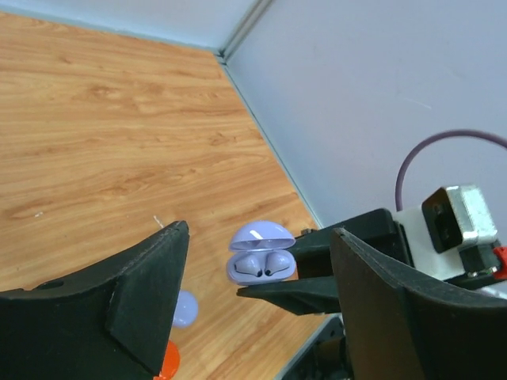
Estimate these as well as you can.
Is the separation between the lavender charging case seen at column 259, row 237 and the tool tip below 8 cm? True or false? True
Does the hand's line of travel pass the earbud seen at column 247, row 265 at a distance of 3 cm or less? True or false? False
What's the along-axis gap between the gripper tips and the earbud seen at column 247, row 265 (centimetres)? 1.4 cm
